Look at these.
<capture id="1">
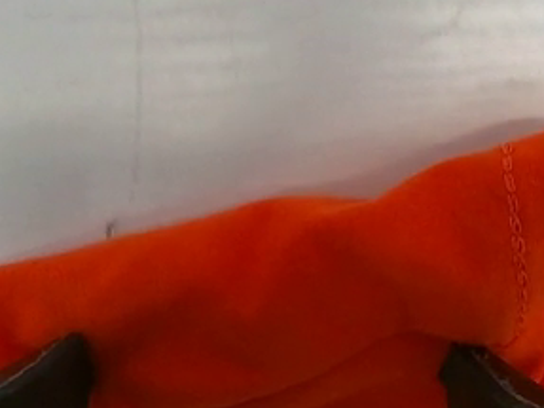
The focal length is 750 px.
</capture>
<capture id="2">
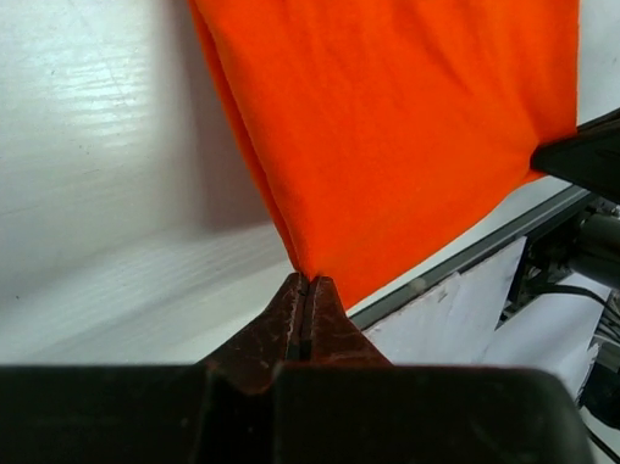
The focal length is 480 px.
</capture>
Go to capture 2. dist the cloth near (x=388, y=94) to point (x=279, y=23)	6.2 cm
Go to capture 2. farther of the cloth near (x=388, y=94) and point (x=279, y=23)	The cloth near (x=388, y=94)
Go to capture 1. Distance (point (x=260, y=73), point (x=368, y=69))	1.9 cm
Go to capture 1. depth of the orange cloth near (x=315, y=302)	13.2 cm
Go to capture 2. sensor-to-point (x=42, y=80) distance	13.2 cm
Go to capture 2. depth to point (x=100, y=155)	15.0 cm
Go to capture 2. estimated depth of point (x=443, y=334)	36.0 cm
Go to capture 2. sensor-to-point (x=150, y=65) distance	14.9 cm
